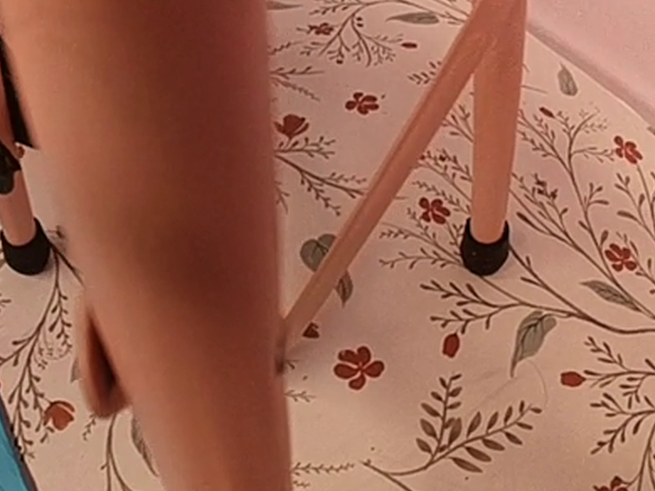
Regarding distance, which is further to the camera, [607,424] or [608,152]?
[608,152]

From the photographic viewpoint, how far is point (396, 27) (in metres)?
0.330

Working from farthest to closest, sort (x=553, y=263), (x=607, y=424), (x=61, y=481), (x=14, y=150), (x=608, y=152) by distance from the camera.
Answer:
(x=608, y=152)
(x=553, y=263)
(x=607, y=424)
(x=61, y=481)
(x=14, y=150)

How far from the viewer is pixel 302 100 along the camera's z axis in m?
0.286

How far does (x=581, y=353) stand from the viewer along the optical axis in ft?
0.691

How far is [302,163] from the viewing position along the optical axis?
0.260 metres

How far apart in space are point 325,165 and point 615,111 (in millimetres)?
177

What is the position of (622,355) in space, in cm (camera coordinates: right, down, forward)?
(12.1, 4.4, 21.1)

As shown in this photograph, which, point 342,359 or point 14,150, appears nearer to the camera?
point 14,150

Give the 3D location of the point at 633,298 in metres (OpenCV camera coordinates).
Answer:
(0.134, 0.022, 0.227)

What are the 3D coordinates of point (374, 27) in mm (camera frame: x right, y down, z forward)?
(31, -130, 328)

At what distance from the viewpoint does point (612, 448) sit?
0.618ft

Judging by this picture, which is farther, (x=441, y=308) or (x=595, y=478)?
(x=441, y=308)

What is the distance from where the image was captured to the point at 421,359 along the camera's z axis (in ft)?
0.678

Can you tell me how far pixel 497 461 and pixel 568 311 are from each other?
71 millimetres

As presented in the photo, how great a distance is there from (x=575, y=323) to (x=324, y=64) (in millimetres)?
186

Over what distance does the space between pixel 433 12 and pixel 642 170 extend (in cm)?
16.2

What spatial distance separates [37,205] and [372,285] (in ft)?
0.505

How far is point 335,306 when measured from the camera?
8.56 inches

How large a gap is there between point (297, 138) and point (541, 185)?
0.119 m

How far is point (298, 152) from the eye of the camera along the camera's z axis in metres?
0.263

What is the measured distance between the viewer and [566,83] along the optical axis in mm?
310

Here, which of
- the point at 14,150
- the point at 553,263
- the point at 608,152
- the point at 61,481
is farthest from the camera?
the point at 608,152
